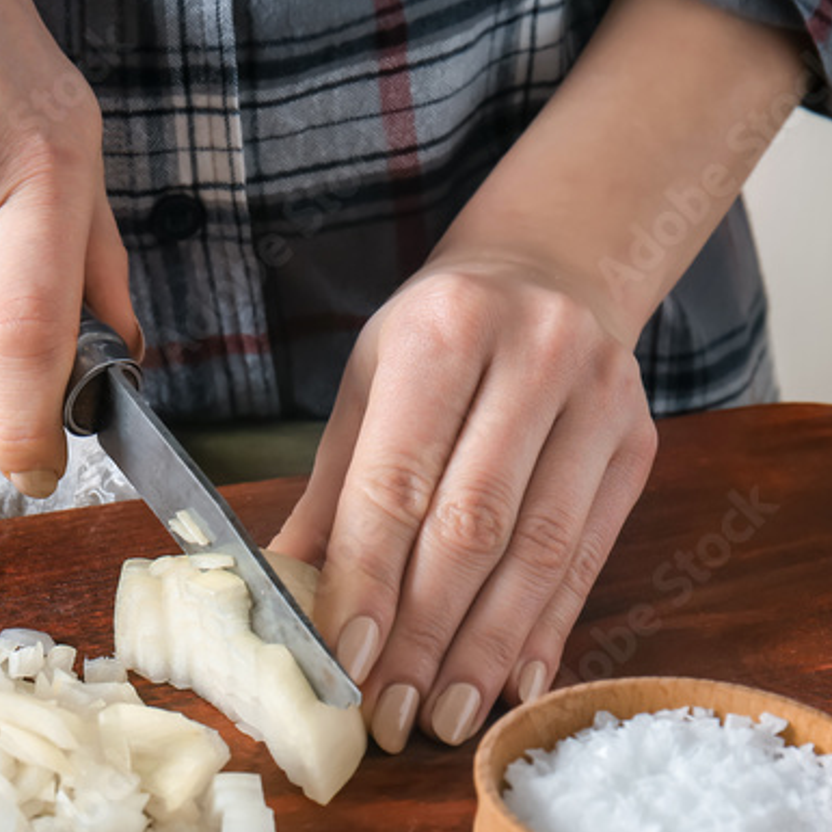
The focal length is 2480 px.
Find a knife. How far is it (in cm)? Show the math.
Position in the image: (186, 493)
Edge pixels: (78, 342), (351, 705)
Span in the image = √((351 − 78)² + (705 − 342)²) = 454 px
True span ≈ 11.6 cm
Depth = focal length × true span ÷ span in the image = 2480 × 11.6 ÷ 454 = 63.4 cm
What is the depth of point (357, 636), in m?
0.620
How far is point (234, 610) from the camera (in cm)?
62.3
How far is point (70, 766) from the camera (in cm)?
58.6
